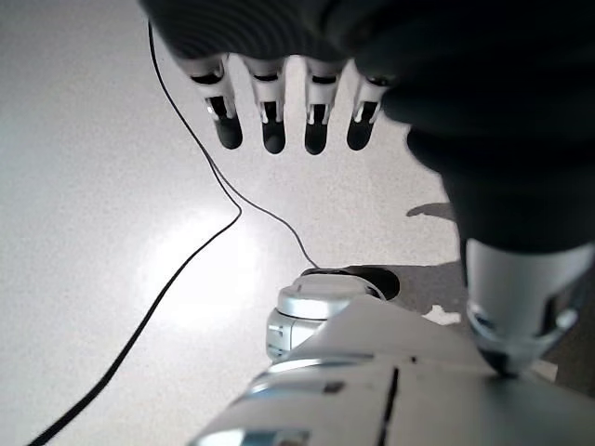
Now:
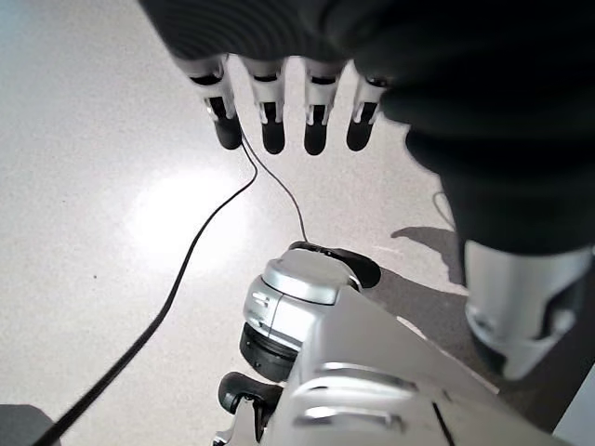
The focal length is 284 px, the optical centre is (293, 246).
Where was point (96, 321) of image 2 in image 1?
[126, 409]
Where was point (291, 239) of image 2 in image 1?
[299, 269]
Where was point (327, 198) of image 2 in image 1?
[323, 218]
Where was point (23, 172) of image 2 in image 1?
[19, 277]
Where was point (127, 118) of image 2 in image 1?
[108, 197]
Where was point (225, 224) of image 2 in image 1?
[229, 272]
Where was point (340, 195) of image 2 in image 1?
[335, 212]
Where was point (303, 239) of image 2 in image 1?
[311, 266]
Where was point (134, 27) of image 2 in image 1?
[93, 110]
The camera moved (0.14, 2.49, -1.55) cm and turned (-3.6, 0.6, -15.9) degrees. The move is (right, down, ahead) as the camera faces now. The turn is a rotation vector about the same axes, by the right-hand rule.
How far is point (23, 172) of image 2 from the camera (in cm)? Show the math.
Same point in image 1: (19, 277)
Lens distortion: too large to triangulate
Estimated depth ~ 62.7 cm
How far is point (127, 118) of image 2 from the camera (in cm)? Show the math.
Same point in image 1: (108, 197)
Lens distortion: small
Without the rotation = (108, 197) rotated by (3.6, -0.6, 15.9) degrees = (124, 127)
Parallax in y = 127 - 118 = 9 px, too small to triangulate
Estimated depth ~ 62.4 cm
